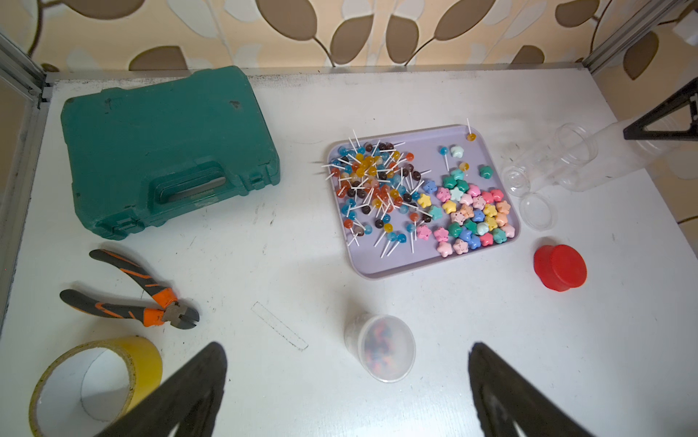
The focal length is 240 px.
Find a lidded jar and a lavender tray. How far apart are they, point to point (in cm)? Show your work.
Lidded jar: pixel (381, 348), depth ≈ 23.1 cm
Lavender tray: pixel (381, 265), depth ≈ 37.4 cm
Gap in the image plane ≈ 5.1 cm
Depth gap = 37.4 - 23.1 = 14.3 cm
Distance = √(gap in the image plane² + depth gap²) = √(5.1² + 14.3²) = 15.2 cm
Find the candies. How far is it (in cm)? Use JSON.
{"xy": [424, 199], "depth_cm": 40.5}
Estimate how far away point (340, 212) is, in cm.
38.1
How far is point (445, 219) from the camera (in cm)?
41.2
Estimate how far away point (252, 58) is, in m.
0.458
